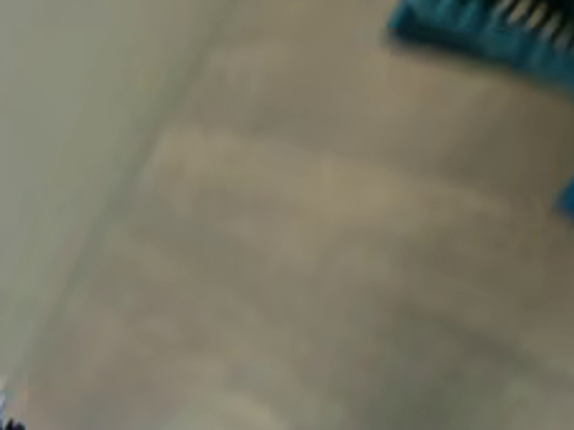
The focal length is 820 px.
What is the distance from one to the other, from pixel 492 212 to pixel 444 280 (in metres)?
0.04

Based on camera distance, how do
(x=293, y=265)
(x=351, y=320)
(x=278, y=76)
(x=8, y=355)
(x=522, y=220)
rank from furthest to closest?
(x=8, y=355) > (x=278, y=76) > (x=293, y=265) > (x=351, y=320) > (x=522, y=220)

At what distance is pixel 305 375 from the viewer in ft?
1.61

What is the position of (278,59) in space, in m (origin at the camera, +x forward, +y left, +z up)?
(0.733, 0.006, 0.140)

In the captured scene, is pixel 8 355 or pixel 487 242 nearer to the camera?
pixel 487 242

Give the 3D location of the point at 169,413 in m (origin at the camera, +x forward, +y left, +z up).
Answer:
(0.600, 0.078, -0.137)

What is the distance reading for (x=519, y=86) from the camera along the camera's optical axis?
1.464ft

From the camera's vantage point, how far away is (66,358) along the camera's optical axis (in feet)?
2.62

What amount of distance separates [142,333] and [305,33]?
0.28 m

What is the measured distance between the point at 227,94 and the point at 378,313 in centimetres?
38.3

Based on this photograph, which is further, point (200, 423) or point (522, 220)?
point (200, 423)

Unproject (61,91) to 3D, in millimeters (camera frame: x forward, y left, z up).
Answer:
(859, 221, 125)

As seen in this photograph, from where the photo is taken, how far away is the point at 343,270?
50.6 cm

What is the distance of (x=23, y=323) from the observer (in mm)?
895

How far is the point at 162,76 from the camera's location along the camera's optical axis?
892 mm

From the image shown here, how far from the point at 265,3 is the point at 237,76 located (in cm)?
9.3

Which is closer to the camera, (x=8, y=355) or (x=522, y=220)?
(x=522, y=220)

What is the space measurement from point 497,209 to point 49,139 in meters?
0.57

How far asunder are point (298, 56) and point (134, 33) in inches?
9.57

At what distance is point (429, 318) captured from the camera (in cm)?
42.5

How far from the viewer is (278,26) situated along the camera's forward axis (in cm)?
76.8

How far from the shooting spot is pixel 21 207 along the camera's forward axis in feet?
2.86

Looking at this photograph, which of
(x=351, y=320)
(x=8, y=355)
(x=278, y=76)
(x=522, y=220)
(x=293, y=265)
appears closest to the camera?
(x=522, y=220)
